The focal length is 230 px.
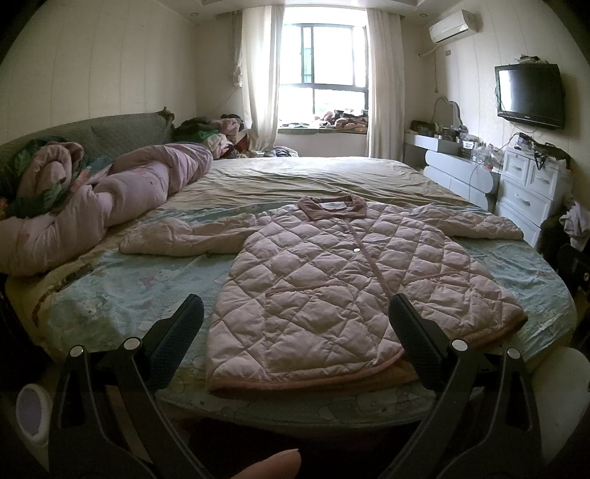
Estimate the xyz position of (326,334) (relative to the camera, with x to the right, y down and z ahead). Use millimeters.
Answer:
(43, 136, 286)

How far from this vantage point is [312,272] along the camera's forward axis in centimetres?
42.0

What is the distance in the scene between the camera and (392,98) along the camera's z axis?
92.27 inches

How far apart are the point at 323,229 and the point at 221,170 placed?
1174mm

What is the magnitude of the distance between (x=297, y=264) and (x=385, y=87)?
289.8 cm

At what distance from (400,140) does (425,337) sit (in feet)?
10.388

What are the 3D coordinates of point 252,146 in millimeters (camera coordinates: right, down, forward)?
(-533, -1090, 2605)

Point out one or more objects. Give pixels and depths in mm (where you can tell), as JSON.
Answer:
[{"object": "window", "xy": [325, 74]}, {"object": "rolled pink duvet", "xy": [92, 206]}, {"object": "pink quilted coat", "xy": [350, 280], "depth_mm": 393}]

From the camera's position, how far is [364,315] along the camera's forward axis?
313mm

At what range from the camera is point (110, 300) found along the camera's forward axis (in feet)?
1.146

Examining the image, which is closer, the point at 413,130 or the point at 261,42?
the point at 261,42

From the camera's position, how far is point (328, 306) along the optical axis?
33.4cm

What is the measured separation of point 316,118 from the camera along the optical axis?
2.958m

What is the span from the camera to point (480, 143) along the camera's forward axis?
60.66 inches

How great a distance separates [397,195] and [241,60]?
2.688 meters

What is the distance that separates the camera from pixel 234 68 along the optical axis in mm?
2315

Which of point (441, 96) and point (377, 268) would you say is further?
point (441, 96)

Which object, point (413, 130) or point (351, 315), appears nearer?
point (351, 315)
